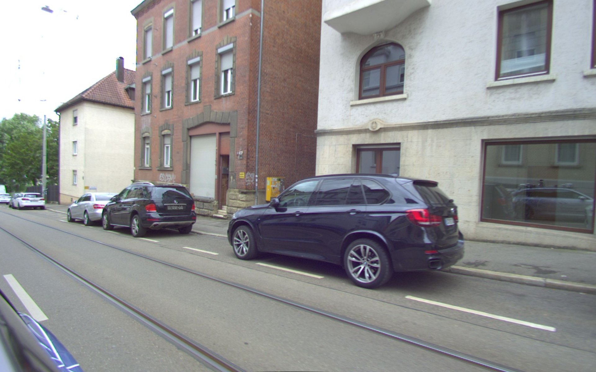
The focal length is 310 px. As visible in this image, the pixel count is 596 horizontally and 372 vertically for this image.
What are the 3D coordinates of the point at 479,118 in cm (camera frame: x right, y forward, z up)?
(433, 719, 150)

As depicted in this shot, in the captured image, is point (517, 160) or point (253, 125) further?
point (253, 125)

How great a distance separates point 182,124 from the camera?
16119 millimetres

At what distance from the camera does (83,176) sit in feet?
90.5

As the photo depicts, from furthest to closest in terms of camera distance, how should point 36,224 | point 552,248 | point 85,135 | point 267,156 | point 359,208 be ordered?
point 85,135
point 36,224
point 267,156
point 552,248
point 359,208

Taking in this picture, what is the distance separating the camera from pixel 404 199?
4393 millimetres

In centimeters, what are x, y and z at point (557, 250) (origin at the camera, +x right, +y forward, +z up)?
(523, 615, -128)

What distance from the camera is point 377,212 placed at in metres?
4.55

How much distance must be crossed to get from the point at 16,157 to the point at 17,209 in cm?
3406

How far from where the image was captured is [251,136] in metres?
12.9

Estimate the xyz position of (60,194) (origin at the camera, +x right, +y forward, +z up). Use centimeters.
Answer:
(-2481, 3296, -101)

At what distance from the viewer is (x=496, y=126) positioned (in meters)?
7.05

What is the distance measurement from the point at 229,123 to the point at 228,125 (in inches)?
5.4

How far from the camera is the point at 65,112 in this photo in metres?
31.6

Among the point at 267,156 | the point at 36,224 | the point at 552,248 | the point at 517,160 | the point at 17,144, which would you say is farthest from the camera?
the point at 17,144

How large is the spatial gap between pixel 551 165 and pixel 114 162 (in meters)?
31.8

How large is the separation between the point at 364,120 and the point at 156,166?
13.5 metres

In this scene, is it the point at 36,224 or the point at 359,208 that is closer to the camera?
the point at 359,208

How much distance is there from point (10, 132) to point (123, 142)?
50.1 meters

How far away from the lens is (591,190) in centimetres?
931

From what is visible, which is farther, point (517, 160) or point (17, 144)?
point (17, 144)

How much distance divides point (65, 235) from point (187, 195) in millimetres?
4413

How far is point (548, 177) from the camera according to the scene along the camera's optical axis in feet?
34.4
